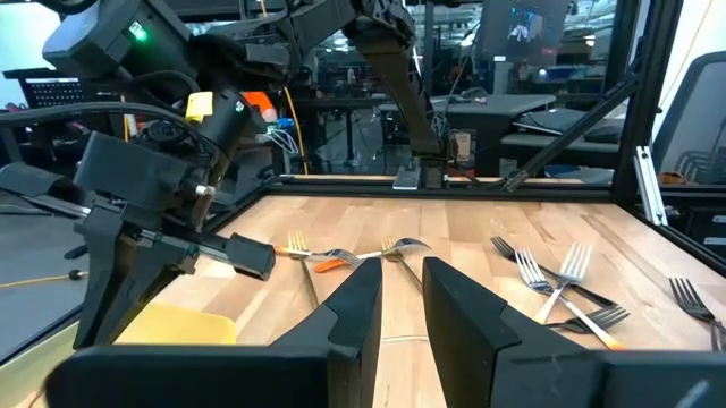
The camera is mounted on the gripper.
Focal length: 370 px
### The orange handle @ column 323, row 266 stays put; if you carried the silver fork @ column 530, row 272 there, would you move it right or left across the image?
left

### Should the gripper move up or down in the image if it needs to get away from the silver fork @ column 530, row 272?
up

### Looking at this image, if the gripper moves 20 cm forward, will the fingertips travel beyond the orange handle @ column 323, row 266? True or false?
false

